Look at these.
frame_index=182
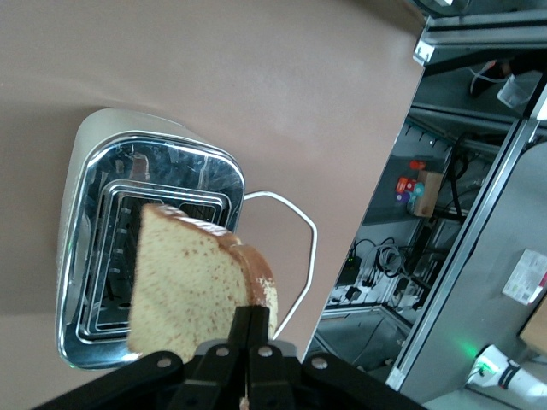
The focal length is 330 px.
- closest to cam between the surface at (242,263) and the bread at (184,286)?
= surface at (242,263)
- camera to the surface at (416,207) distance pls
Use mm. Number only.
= 1921
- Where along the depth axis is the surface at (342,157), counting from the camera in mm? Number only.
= 644
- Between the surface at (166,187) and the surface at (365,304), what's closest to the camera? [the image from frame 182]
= surface at (166,187)
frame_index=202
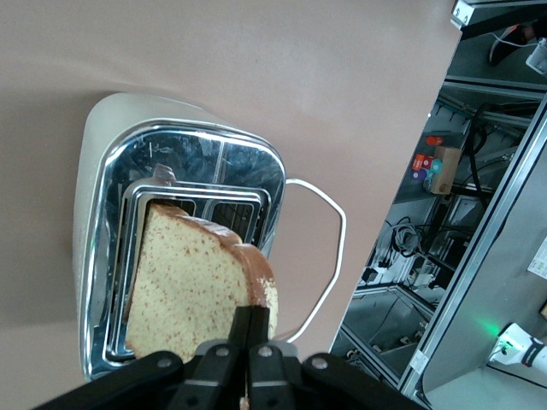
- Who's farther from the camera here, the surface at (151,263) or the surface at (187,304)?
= surface at (151,263)
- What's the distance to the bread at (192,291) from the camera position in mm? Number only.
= 195
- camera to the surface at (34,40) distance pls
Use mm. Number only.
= 307
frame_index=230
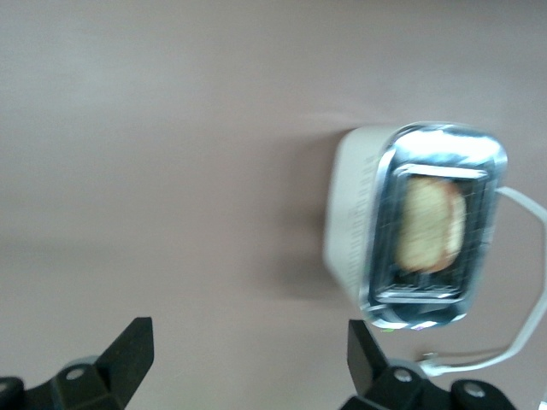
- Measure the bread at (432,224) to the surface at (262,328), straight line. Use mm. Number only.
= 345
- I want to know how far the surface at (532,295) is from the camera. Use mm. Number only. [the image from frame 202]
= 1604
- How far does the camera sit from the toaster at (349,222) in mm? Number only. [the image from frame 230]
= 444
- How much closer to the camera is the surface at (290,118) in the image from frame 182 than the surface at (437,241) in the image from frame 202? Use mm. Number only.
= 1746
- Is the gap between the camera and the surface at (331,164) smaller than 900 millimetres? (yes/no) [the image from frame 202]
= yes
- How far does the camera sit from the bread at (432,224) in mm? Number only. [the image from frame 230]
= 381
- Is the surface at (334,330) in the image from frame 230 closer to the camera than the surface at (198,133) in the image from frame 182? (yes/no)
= no
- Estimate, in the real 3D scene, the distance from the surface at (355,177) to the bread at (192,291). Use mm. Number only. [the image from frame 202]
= 463
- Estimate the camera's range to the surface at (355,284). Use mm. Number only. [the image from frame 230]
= 419
